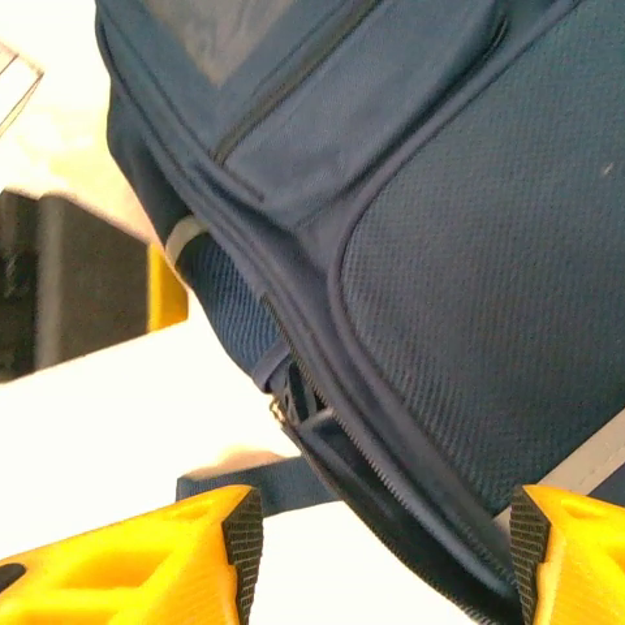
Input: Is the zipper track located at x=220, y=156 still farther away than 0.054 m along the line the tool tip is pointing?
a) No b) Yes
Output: b
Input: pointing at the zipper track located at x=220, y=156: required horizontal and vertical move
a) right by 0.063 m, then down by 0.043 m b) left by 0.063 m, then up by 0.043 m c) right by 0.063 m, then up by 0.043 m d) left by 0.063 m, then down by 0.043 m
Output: b
